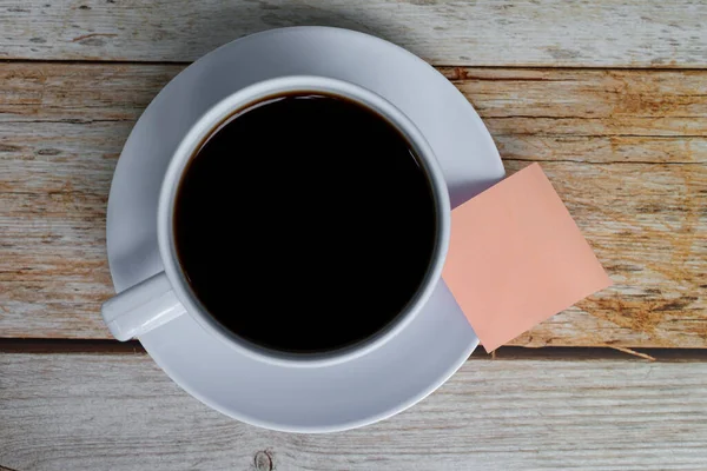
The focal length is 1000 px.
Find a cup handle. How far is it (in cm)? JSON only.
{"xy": [141, 307], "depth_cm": 32.7}
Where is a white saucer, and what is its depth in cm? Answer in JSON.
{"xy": [252, 377], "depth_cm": 37.3}
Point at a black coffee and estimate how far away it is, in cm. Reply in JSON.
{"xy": [304, 223], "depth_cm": 35.8}
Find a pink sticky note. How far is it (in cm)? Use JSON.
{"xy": [519, 258], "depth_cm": 38.1}
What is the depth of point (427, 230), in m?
0.347
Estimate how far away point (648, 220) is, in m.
0.400
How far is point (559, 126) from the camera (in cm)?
39.5
